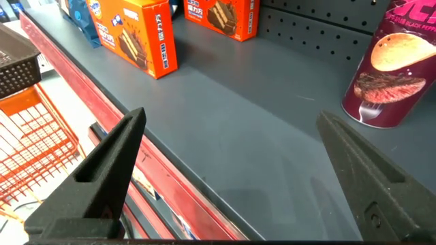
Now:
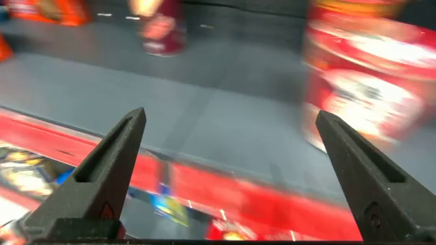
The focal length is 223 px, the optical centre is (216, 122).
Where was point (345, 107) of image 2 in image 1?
out of view
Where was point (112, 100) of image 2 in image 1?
[296, 169]
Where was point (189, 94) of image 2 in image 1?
hidden
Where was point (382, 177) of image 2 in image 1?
on the gripper
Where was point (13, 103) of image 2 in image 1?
[185, 132]
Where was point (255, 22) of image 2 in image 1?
out of view
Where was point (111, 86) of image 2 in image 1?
[292, 144]
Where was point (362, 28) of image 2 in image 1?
out of view
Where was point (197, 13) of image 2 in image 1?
hidden
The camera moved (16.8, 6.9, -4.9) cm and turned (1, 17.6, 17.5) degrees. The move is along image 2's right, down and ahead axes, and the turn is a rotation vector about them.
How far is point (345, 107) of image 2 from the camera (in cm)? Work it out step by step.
In image 1: out of view, so can't triangulate
Estimated depth ≈ 21.5 cm
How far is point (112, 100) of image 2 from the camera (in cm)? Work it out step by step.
In image 1: (296, 169)
Lens distortion: small
With the camera's turn undone = (296, 169) rotated by (-1, -17.6, -17.5) degrees = (236, 155)
Shift in x = 236 - 112 = 124 px
Pixels from centre = 236 - 216 = 20 px
Depth = (focal length * move right - pixels from centre * move ahead) / shift = (223 * 16.8 - 20 * (-4.9)) / 124 = (3746.4 - (-98)) / 124 = 3844.4 / 124 = 31.0 cm
